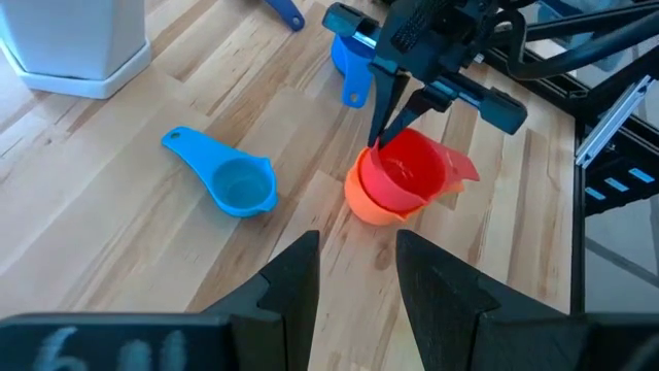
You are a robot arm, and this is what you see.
Query: From the fingertips, how far forward (along the gripper axis) is the light blue cup located at <239, 188> (inches)?
Result: approx. 8.8 inches
Query: Current distance from fingertips to the orange cup located at <362, 201> (inches)?
Result: approx. 8.9 inches
Query: Give the straight-line distance between the red cup located at <411, 171> and the tool tip. Give it in inches.
Result: approx. 10.0 inches
Query: how far sideways is the light blue cup located at <239, 188> from the tool tip
Give it in inches.
Result: left 4.2 inches
